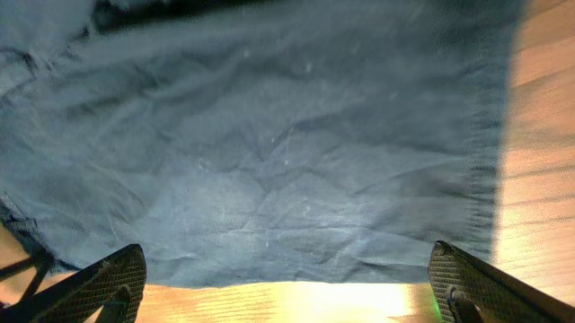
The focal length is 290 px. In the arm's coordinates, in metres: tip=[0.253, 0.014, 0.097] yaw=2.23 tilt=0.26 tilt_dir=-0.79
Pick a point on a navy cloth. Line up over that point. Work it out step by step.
Navy cloth: pixel (258, 137)
Where the gripper would land: (327, 143)
Offset right in the picture ≈ -0.048 m
Offset up in the picture ≈ -0.001 m
Picture right, in the arm's axes = (cos(yaw), sin(yaw)) = (cos(2.23), sin(2.23)) = (-0.612, 0.790)
Picture up, in the arm's axes = (-sin(yaw), cos(yaw)) = (-0.790, -0.612)
Move = offset right · picture right + offset up · picture up = -0.048 · (-0.612, 0.790) + (-0.001) · (-0.790, -0.612) = (0.030, -0.037) m
Target = tip + move = (0.253, 0.014) + (0.030, -0.037) = (0.283, -0.023) m
Length of the move = √(0.030² + (-0.037)²) = 0.048 m
Lined up before the move (within 0.02 m)? 0.048 ≥ 0.02, so no
